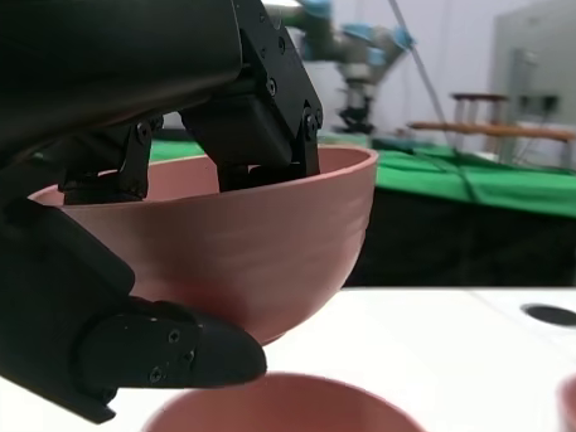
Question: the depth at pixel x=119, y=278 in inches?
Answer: 4.0 in.

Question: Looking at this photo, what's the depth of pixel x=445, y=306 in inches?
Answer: 21.3 in.

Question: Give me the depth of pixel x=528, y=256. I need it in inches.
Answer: 38.5 in.

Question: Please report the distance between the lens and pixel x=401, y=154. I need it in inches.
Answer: 48.3 in.

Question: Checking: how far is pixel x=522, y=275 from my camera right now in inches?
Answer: 38.8 in.

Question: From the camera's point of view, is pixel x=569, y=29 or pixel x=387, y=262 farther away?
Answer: Pixel x=569, y=29.

